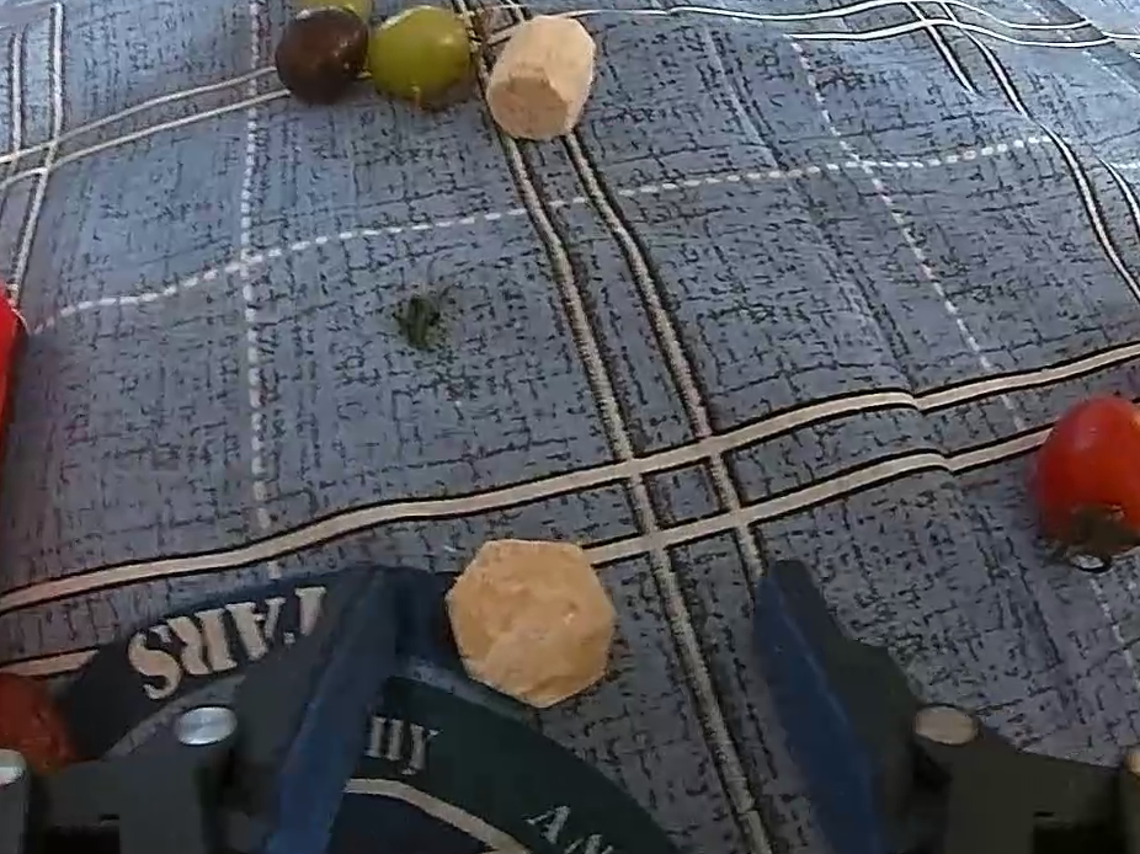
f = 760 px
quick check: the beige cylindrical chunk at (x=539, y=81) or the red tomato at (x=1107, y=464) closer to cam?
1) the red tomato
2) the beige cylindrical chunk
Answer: 1)
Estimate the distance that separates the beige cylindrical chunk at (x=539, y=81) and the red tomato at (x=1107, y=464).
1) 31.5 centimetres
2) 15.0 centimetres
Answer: 2)
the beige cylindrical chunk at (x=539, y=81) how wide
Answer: 2.4 centimetres
